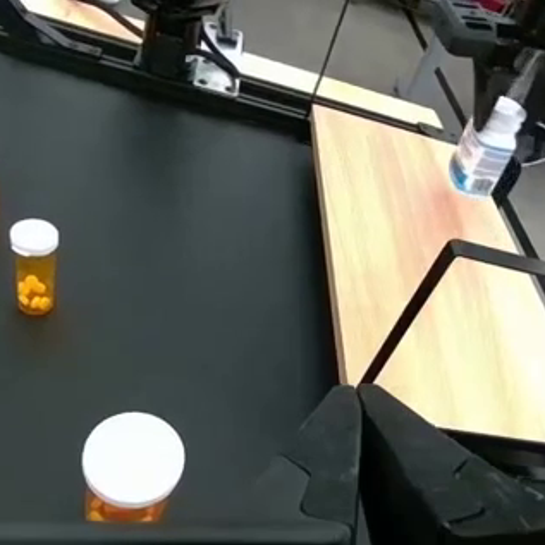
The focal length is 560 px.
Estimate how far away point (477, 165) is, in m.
0.540
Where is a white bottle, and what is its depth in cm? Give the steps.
Location: (487, 146)
Edges: (464, 191), (510, 98)
Apparent span = sqrt((510 - 464)^2 + (191 - 98)^2) = 104 px
Real span ≈ 10.3 cm
Distance = focal length * real span / apparent span = 560 * 10.3 / 104 = 55.5 cm
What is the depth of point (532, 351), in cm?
42.9
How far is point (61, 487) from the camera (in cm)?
29.7
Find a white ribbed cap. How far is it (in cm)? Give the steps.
Location: (134, 456)
Edges: (83, 460), (184, 460)
Apparent span = 184 - 83 = 101 px
Real span ≈ 4.4 cm
Distance = focal length * real span / apparent span = 560 * 4.4 / 101 = 24.4 cm
